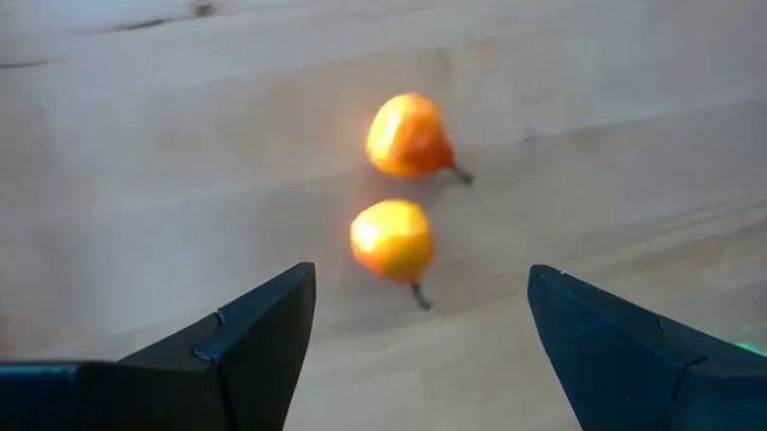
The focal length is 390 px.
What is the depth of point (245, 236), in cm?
15.6
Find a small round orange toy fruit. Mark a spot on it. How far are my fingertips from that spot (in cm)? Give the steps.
Where the fingertips would meet: pixel (421, 286), depth ≈ 11.0 cm
Small round orange toy fruit: pixel (392, 243), depth ≈ 13.9 cm
Ahead = object depth - fingertip depth = 13.9 - 11.0 = 2.9 cm
Right of the fingertips ≈ -0.8 cm
Down from the fingertips ≈ -1.0 cm
Total distance = √(ahead² + right² + down²) = √(2.9² + (-0.8)² + (-1.0)²) = 3.2 cm
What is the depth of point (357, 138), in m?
0.16
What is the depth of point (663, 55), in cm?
17.5
